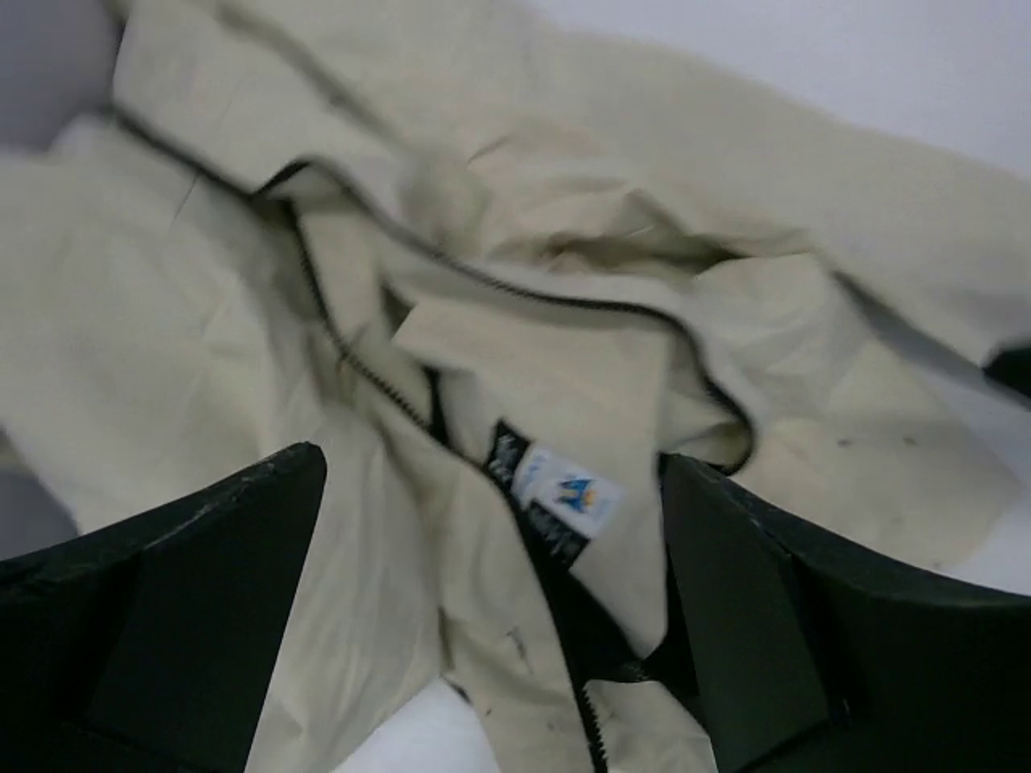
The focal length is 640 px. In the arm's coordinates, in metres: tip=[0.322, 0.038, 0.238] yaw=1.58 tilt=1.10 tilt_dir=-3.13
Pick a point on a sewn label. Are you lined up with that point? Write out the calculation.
Sewn label: at (567, 503)
Spot straight below the gripper: (504, 496)
Offset right in the image ≈ 0.029 m
Offset up in the image ≈ -0.003 m
Image right, in the arm's axes = (cos(yaw), sin(yaw)) = (cos(1.58), sin(1.58)) = (-0.009, 1.000)
Image up, in the arm's axes = (-sin(yaw), cos(yaw)) = (-1.000, -0.009)
Move = offset right × image right + offset up × image up = 0.029 × (-0.009, 1.000) + (-0.003) × (-1.000, -0.009) = (0.003, 0.029) m
Goal = tip + move = (0.322, 0.038) + (0.003, 0.029) = (0.325, 0.067) m
Length of the move = √(0.003² + 0.029²) = 0.029 m
Lined up (within 0.02 m)? 0.029 ≥ 0.02, so no
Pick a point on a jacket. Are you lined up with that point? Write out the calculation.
Jacket: at (371, 289)
Spot straight below the gripper: (504, 496)
Offset right in the image ≈ -0.060 m
Offset up in the image ≈ 0.090 m
Image right, in the arm's axes = (cos(yaw), sin(yaw)) = (cos(1.58), sin(1.58)) = (-0.009, 1.000)
Image up, in the arm's axes = (-sin(yaw), cos(yaw)) = (-1.000, -0.009)
Move = offset right × image right + offset up × image up = -0.060 × (-0.009, 1.000) + 0.090 × (-1.000, -0.009) = (-0.089, -0.061) m
Goal = tip + move = (0.322, 0.038) + (-0.089, -0.061) = (0.233, -0.023) m
Length of the move = √((-0.089)² + (-0.061)²) = 0.108 m
Lined up (within 0.02 m)? 0.108 ≥ 0.02, so no
